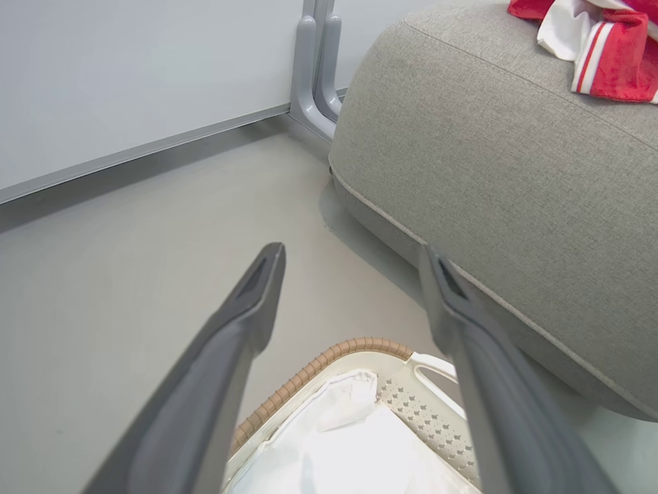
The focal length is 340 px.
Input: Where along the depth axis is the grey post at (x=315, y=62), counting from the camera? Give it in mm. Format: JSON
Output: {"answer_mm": 604}
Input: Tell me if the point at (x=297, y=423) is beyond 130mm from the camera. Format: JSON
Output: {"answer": true}
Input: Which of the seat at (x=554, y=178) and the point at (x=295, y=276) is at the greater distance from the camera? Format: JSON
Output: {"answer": "point at (x=295, y=276)"}
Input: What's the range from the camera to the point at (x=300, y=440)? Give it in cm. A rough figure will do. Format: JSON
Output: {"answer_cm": 29}
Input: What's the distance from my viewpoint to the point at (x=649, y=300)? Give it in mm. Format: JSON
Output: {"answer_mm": 267}
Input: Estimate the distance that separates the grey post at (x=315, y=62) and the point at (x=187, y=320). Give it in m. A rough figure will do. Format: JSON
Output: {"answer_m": 0.49}
